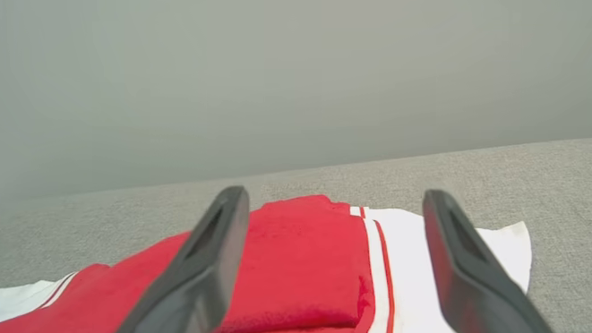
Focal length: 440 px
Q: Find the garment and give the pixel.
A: (295, 279)
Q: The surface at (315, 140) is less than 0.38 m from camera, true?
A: no
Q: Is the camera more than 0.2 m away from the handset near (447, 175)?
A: I'd need a view that shows the handset, and this one doesn't.
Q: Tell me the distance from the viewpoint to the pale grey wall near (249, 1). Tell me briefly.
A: 0.571 m, roughly.
